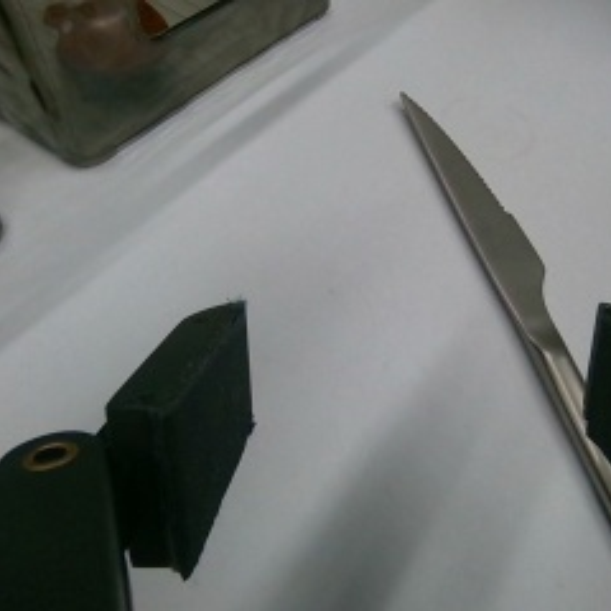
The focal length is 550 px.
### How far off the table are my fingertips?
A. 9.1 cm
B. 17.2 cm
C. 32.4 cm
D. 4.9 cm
D.

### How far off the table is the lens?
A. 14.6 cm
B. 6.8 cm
A.

